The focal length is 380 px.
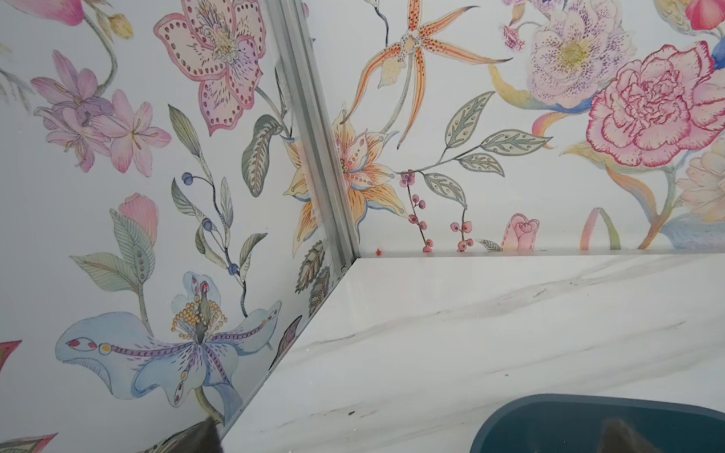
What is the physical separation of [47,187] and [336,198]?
35.3cm

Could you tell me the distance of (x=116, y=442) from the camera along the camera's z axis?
34.0cm

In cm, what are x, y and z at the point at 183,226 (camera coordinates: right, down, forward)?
(-17.0, 0.0, 40.1)

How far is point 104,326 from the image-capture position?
1.103ft

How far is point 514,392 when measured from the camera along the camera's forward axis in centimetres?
31.1

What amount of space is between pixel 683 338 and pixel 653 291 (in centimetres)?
7.1

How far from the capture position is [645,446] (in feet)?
0.241

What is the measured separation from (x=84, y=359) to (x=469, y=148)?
45.5 centimetres

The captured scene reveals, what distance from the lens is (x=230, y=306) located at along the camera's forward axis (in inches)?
17.76

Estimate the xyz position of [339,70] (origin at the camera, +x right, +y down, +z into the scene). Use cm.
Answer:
(-2.8, -20.6, 55.0)

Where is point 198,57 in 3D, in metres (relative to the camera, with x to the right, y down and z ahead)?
(-0.165, -0.162, 0.420)

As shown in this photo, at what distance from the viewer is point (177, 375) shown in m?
0.390

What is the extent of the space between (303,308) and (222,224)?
18.0 centimetres

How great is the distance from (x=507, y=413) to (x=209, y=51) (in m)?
0.428

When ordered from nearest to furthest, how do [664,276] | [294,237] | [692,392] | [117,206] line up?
[692,392], [117,206], [664,276], [294,237]

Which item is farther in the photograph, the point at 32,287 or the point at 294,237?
the point at 294,237

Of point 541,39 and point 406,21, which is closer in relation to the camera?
point 541,39

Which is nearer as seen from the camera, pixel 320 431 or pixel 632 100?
pixel 320 431

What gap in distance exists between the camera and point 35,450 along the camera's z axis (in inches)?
11.53

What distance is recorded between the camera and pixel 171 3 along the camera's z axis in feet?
1.293

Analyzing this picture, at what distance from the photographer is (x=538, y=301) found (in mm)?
407

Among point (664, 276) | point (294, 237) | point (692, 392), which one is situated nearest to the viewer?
point (692, 392)

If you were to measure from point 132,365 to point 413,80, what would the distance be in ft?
1.402
